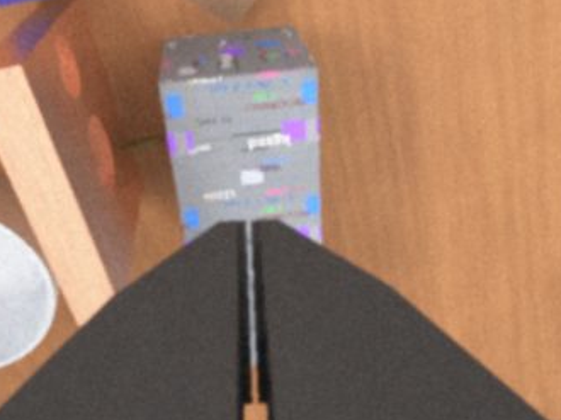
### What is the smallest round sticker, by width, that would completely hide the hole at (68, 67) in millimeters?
30 millimeters

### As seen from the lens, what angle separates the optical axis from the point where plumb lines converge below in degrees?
34 degrees

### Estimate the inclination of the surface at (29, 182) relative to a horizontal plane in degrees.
0 degrees

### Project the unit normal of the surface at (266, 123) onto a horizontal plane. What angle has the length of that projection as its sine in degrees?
0 degrees

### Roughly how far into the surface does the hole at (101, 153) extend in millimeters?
4 millimeters

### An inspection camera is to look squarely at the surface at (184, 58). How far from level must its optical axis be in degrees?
0 degrees

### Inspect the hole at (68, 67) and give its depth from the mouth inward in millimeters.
7 millimeters

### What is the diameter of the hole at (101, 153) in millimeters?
39 millimeters

